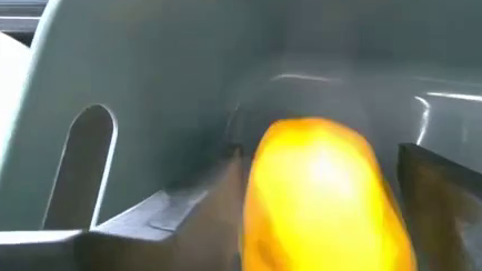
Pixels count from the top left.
<question>Tell the distance of the fingers tips to the yellow lemon near (319, 213).</question>
<answer>0.8 in.</answer>
